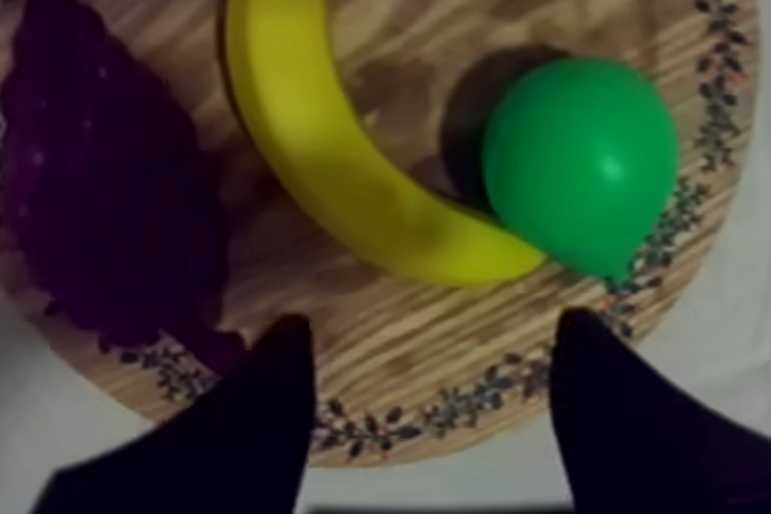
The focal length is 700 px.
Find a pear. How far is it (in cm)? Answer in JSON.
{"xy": [583, 159], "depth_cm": 20.9}
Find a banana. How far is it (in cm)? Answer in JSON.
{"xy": [306, 114], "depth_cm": 20.9}
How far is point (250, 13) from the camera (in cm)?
20.2
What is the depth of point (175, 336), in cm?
21.4
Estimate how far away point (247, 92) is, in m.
0.209
